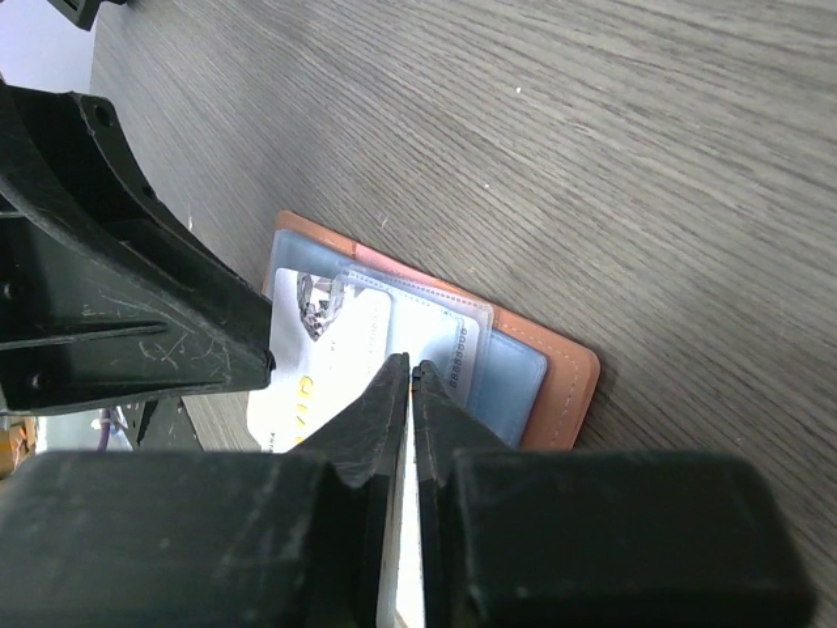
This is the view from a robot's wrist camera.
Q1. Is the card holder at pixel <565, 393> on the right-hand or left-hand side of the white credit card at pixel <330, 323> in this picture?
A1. right

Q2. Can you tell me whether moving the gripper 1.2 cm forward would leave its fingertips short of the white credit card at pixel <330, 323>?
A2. yes

